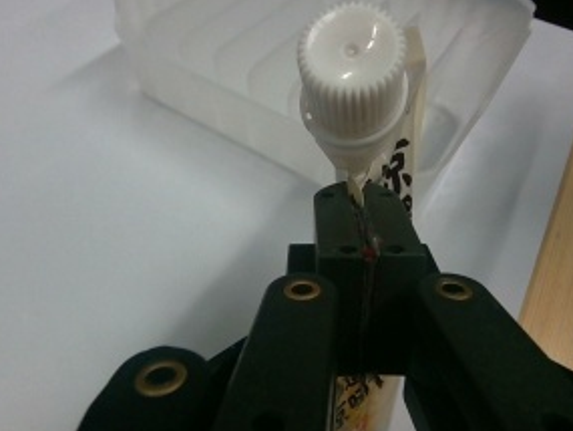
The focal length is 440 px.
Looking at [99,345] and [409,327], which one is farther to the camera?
[99,345]

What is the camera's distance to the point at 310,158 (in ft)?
0.822

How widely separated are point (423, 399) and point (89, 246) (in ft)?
0.706

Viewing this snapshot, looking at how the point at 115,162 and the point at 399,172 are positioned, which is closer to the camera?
the point at 399,172

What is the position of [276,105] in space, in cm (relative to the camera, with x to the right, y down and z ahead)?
(-0.5, -6.0, 23.8)

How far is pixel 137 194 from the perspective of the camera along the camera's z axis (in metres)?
0.265

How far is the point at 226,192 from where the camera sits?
26.8cm

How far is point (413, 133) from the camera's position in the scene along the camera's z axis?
11.1cm

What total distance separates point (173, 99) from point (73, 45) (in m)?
0.122

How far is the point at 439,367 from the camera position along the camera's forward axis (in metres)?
0.061

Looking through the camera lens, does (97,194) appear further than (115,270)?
Yes

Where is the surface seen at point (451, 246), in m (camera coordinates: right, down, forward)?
(0.098, 0.018, 0.253)

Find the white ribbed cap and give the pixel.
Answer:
[352, 59]

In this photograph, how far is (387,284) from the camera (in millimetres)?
79

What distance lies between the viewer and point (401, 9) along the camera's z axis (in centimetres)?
29.8

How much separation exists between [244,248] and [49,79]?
20.3cm

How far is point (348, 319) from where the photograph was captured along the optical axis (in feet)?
0.268

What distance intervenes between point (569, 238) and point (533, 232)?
0.046m
